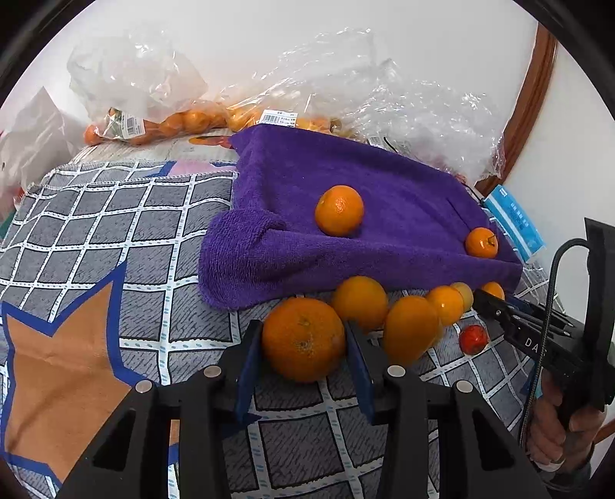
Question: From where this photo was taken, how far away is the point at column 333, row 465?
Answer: 81 mm

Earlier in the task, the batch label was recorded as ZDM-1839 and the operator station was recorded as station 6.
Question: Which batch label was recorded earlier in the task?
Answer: ZDM-1839

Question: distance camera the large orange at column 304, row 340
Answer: 98 mm

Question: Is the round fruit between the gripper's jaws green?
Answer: No, the round fruit between the gripper's jaws is orange.

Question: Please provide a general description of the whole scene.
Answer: A black gripper is positioned around a round fruit above a patterned cloth, with several other fruits nearby. Behind them is a purple fabric-covered item holding additional fruit, and clear bags lie further back. At the right, a hand is visible beside another black device.

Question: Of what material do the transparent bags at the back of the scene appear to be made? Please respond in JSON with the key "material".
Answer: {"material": "plastic"}

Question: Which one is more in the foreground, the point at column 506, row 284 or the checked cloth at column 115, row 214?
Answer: The checked cloth at column 115, row 214

